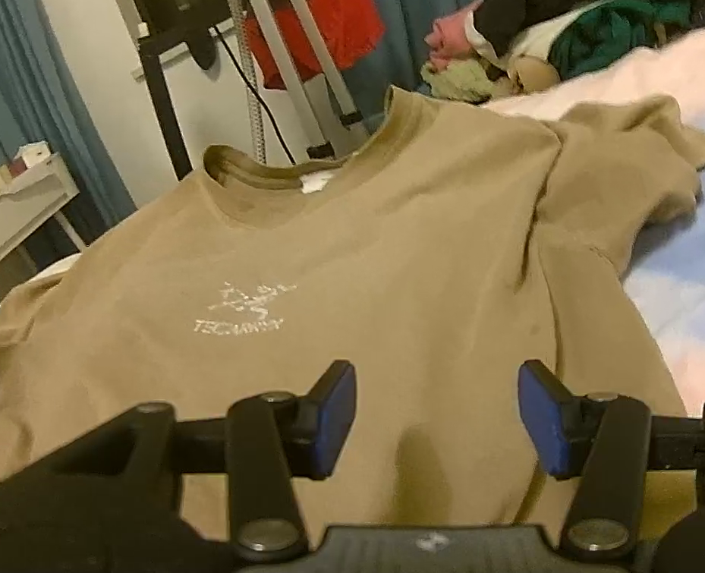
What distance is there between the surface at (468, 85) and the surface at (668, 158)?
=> Approximately 0.99 m.
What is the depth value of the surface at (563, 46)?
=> Its depth is about 0.96 m.
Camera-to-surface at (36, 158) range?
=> The camera is 1.62 m from the surface at (36, 158).
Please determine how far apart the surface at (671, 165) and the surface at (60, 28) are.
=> approx 2.02 m
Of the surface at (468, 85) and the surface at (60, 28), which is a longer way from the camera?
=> The surface at (60, 28) is farther.
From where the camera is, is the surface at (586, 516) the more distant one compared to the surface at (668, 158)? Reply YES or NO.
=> NO
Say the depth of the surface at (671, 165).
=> I'd say 0.26 m.
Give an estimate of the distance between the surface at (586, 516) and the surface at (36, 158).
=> Just about 1.95 m.
